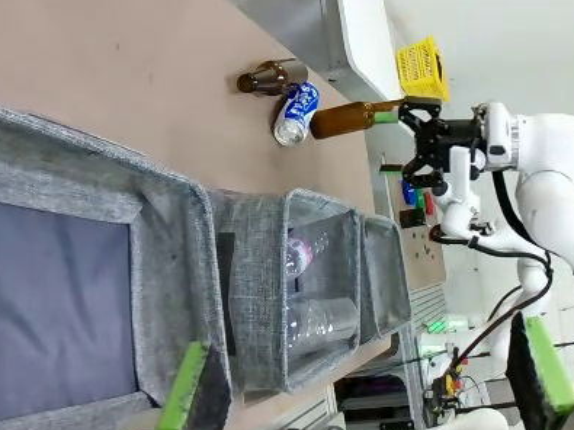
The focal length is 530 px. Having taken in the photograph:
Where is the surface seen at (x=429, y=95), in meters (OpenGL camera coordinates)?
(0.665, 0.567, -2.376)

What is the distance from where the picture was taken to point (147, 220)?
1.628 ft

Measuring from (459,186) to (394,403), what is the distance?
160.3cm

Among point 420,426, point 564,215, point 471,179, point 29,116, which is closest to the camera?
point 29,116

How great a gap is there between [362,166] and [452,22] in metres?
1.869

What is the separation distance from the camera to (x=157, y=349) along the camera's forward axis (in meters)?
0.476

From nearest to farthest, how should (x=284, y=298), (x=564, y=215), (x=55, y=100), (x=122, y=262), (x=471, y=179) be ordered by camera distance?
(x=55, y=100), (x=122, y=262), (x=284, y=298), (x=564, y=215), (x=471, y=179)

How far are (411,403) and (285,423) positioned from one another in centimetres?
114.2

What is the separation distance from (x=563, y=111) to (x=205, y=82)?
3.254m

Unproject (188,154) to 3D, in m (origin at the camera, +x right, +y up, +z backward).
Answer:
(-0.115, 0.069, -0.599)

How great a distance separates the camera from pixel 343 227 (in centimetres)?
79.3

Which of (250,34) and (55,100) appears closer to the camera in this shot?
(55,100)

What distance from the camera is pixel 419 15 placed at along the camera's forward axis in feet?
8.553

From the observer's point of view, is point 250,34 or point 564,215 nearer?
point 564,215

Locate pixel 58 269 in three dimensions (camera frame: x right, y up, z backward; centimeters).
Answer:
(-18.4, -4.4, -39.7)

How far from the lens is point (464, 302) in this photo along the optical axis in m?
3.391

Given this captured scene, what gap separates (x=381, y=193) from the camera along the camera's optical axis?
1.999 metres

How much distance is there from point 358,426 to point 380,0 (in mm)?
1730

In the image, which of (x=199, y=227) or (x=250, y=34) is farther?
(x=250, y=34)

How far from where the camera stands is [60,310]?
0.391m

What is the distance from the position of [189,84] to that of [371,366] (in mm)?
1735

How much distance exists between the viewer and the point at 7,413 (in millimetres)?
322

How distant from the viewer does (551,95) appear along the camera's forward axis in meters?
3.218
